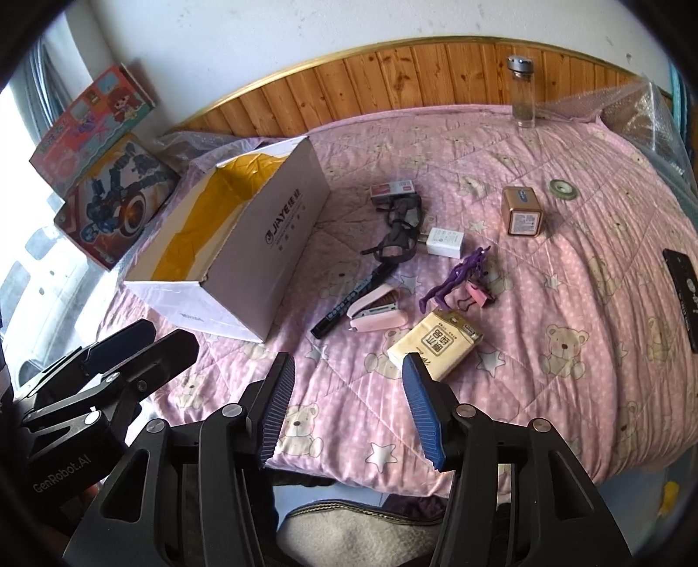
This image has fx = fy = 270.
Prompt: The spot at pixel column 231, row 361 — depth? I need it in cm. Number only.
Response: 31.2

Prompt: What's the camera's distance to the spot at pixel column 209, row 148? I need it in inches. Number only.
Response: 30.6

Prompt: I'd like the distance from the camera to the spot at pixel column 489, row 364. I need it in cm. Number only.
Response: 22.0

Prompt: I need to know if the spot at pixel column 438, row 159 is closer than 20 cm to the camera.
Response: no

